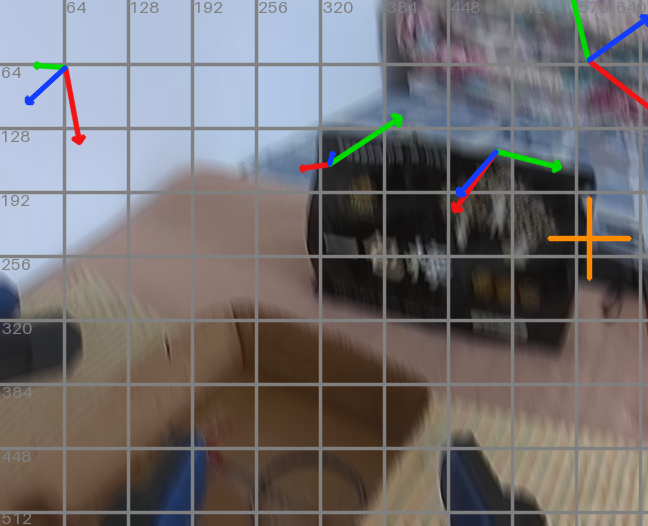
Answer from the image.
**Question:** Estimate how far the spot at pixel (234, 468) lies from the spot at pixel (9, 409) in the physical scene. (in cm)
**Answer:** 20.5 cm.

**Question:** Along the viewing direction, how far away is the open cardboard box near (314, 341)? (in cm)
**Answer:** 33.6 cm.

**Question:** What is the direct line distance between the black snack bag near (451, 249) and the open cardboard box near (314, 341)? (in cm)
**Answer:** 14.9 cm.

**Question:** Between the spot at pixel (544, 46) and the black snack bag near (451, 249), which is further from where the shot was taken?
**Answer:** The spot at pixel (544, 46).

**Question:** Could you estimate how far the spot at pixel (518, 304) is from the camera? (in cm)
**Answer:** 38.8 cm.

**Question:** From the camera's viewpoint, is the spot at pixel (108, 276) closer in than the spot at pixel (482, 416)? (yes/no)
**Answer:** No.

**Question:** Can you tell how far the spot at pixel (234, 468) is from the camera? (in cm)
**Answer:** 30.5 cm.

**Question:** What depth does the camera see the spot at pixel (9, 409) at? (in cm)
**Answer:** 34.9 cm.

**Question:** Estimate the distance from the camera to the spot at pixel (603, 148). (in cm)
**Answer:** 87.3 cm.

